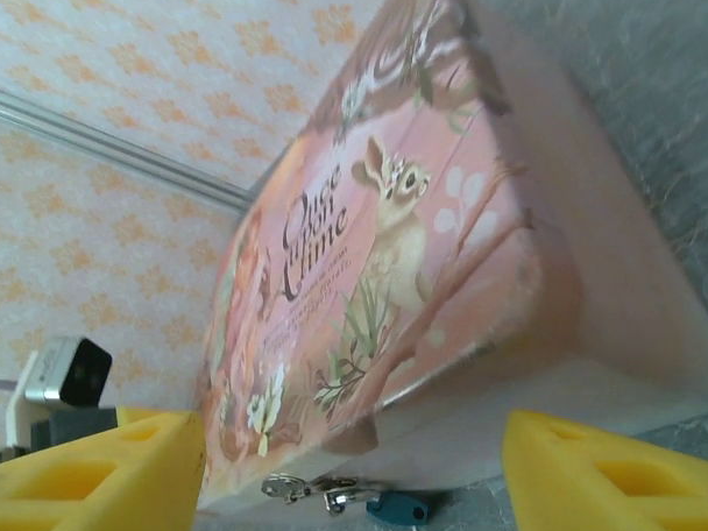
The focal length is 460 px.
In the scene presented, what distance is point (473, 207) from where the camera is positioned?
10.1 centimetres

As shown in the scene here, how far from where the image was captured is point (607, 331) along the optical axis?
8.8cm

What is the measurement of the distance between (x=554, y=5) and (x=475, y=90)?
168 millimetres

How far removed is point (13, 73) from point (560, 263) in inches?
31.79

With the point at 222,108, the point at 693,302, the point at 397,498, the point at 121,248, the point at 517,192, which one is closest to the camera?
the point at 517,192

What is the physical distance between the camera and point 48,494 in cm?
6.9

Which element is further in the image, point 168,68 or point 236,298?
point 168,68

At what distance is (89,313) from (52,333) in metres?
0.05

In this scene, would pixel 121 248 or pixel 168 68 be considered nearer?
pixel 168 68

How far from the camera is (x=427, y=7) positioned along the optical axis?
0.15 meters

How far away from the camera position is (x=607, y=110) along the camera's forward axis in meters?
0.18

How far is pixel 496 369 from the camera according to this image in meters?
0.09

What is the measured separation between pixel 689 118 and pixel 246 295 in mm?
205

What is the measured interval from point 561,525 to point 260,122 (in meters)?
0.65

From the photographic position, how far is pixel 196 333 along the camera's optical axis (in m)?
0.76

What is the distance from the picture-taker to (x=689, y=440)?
0.13 meters

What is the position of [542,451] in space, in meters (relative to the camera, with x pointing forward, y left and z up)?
(0.076, -0.031, -0.031)

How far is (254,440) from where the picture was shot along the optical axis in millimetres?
171

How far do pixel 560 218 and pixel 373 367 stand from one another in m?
0.06

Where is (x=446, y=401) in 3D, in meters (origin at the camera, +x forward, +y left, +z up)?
(0.102, -0.021, -0.030)

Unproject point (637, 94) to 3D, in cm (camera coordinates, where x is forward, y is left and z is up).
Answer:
(17.4, -11.0, 6.6)

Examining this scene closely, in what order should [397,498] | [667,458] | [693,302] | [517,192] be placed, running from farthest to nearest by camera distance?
[397,498]
[693,302]
[517,192]
[667,458]
